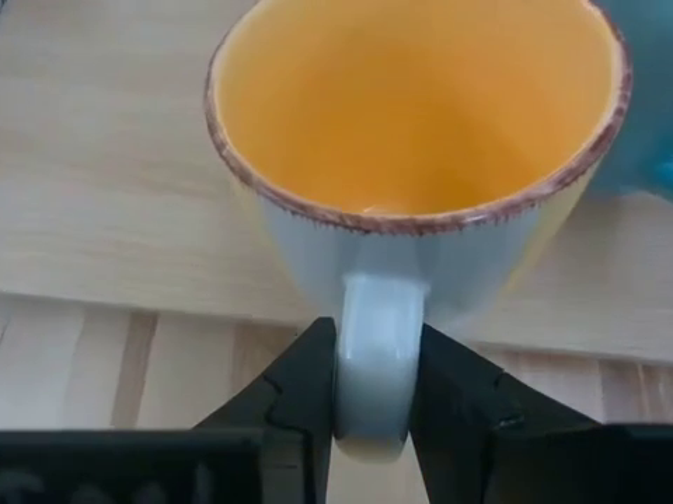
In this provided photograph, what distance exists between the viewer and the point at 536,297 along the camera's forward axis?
0.190 metres

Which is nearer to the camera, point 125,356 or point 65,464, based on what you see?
point 65,464

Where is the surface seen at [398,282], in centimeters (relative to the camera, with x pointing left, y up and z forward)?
(-1.2, -0.6, 8.6)

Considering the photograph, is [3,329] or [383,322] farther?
[3,329]

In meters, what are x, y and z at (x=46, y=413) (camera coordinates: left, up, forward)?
(0.149, -0.083, 0.226)

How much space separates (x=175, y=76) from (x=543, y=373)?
23.4 centimetres

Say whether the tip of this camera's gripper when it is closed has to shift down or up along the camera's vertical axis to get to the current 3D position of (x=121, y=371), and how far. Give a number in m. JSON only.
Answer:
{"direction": "down", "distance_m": 0.043}

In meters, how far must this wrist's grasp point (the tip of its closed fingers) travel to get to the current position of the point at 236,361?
0.135

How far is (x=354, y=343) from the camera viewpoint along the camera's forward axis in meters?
0.082

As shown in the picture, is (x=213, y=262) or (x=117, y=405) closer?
(x=213, y=262)

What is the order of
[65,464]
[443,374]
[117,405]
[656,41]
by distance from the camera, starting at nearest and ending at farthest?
[65,464], [443,374], [656,41], [117,405]

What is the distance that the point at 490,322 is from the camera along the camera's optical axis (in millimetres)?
184

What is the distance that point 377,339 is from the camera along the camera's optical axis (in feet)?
0.269

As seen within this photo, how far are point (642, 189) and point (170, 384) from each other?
8.95 inches

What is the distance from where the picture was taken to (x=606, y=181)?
19.0cm

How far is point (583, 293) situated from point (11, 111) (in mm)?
295

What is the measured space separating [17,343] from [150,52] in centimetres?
17.4

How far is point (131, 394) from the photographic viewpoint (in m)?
0.226

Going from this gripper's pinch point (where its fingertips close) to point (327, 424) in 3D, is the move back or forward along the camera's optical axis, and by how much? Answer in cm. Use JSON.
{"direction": "back", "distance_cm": 2.5}

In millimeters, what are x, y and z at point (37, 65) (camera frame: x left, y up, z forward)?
(167, 104, 246)

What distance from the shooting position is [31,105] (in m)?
0.236

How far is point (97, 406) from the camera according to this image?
0.225m

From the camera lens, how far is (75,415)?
0.224 meters

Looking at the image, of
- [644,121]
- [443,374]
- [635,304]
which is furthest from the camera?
[635,304]

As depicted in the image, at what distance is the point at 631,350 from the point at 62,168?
267mm

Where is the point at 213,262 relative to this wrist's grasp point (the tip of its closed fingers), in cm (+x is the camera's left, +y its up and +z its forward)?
(6.0, 1.4, 8.7)

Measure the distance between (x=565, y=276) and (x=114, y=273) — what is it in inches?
7.70
